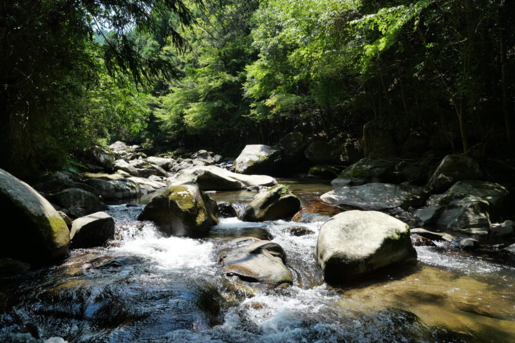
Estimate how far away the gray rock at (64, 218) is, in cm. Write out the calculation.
Edges: (58, 210), (70, 227)
Physical size ≈ 38.7 cm
Apparent size = √((70 − 58)² + (227 − 210)²) = 21 px
Focal length ≈ 290 px
Distance from the camera = focal length × physical size ÷ apparent size = 290 × 38.7 ÷ 21 = 534.4 cm
